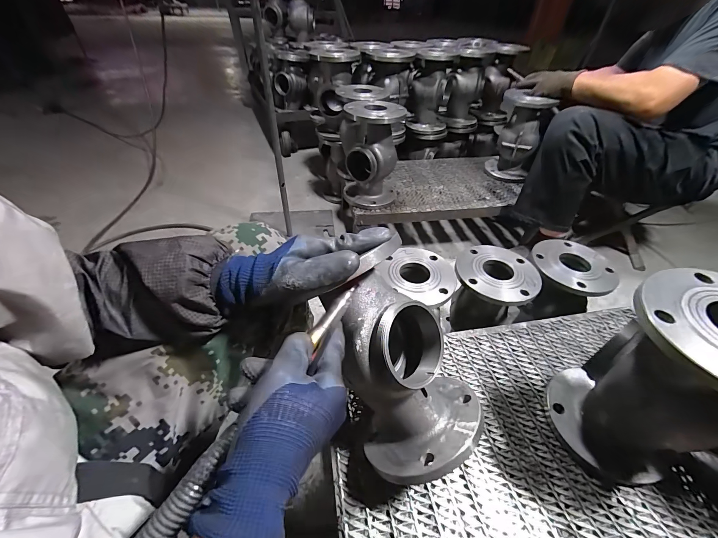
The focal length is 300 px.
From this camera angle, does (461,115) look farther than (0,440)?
Yes

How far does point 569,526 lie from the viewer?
0.408 metres

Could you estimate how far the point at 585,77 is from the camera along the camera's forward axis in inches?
32.94

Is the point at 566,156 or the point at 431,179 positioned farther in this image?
the point at 431,179

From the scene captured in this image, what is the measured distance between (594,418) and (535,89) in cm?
95.1

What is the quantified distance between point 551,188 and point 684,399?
0.697 metres

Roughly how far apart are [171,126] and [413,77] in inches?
60.87

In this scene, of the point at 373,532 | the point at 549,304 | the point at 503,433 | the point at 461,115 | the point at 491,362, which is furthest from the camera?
the point at 461,115

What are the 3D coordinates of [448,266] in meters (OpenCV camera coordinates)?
(0.198, -0.006, 0.666)

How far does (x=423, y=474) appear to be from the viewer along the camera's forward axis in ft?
1.169

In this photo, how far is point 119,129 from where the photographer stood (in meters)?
1.816

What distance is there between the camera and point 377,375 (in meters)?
0.363

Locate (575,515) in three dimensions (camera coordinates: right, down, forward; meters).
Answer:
(0.298, 0.340, 0.417)

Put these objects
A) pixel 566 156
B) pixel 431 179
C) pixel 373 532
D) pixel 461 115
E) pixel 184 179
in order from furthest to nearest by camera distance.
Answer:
pixel 184 179, pixel 461 115, pixel 431 179, pixel 566 156, pixel 373 532

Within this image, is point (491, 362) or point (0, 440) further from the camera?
point (491, 362)

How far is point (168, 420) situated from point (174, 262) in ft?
0.596

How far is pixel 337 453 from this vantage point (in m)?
0.463

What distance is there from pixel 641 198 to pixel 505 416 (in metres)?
0.872

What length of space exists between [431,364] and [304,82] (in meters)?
1.614

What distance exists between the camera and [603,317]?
654 mm

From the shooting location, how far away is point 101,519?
0.249 m

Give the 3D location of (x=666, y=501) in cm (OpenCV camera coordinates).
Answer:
(43.4, 32.9, 42.7)

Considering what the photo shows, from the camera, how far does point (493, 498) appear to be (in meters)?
0.431
